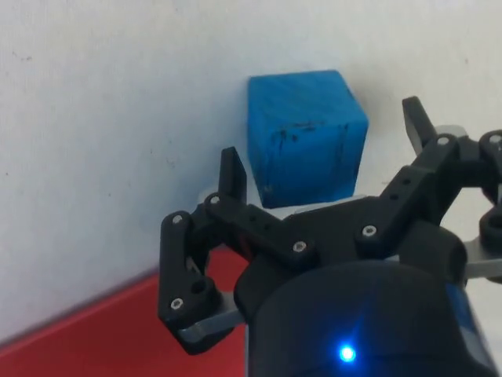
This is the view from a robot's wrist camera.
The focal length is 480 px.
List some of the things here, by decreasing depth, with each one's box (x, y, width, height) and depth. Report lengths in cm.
- red box: [0, 250, 246, 127], 37.3 cm
- blue wooden cube: [248, 71, 121, 137], 21.8 cm

